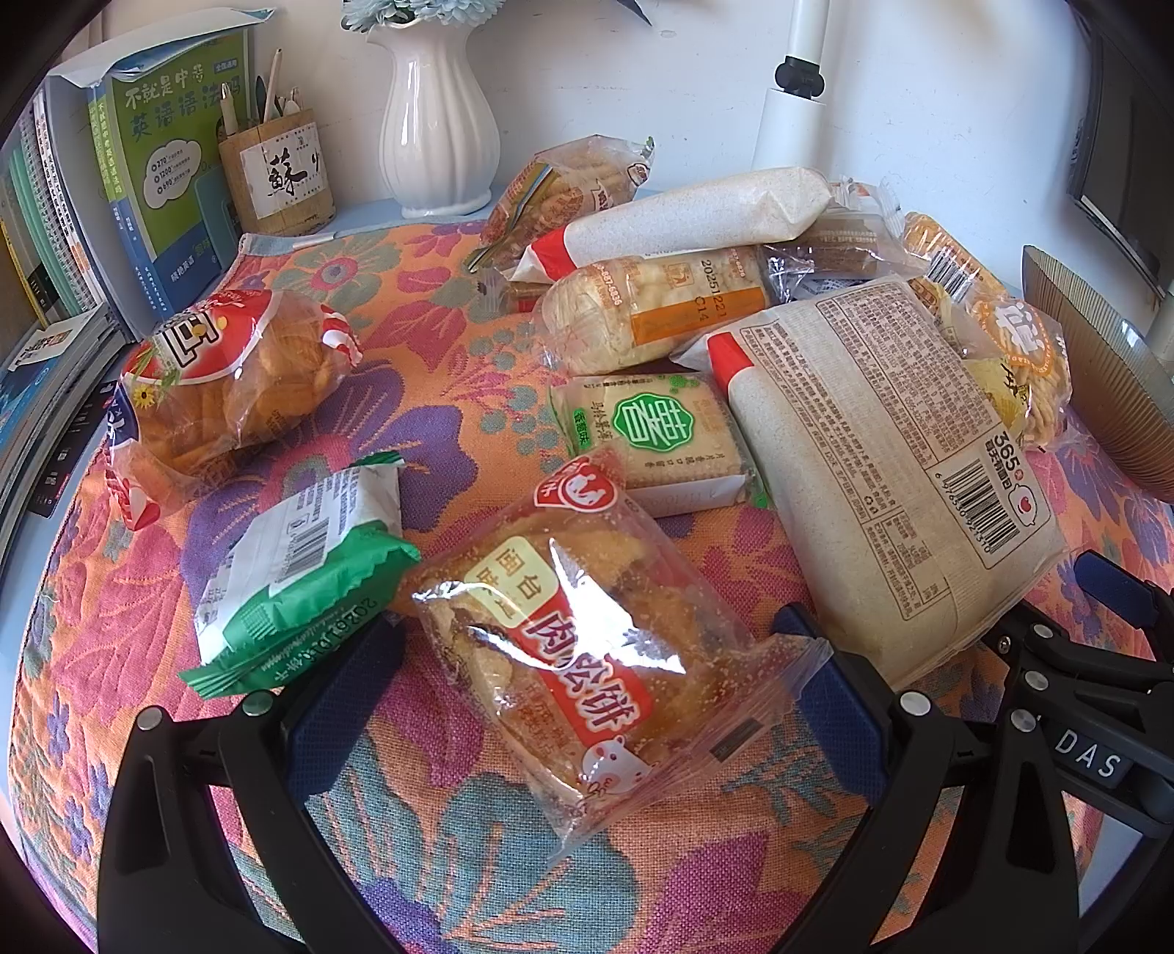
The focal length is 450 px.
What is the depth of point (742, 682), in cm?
7.1
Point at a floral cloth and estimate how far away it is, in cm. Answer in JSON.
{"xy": [430, 816], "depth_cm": 7.9}
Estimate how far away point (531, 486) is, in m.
0.14
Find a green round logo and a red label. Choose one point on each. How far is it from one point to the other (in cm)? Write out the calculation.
Green round logo: at (654, 422), depth: about 13.0 cm
Red label: at (580, 488), depth: about 9.1 cm
Offset in the image plane: about 2.8 cm
Depth offset = 13.0 - 9.1 = 3.9 cm
Distance = sqrt(offset in the image plane^2 + depth offset^2) = sqrt(2.8^2 + 3.9^2) = 4.8 cm
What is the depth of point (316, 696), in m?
0.07
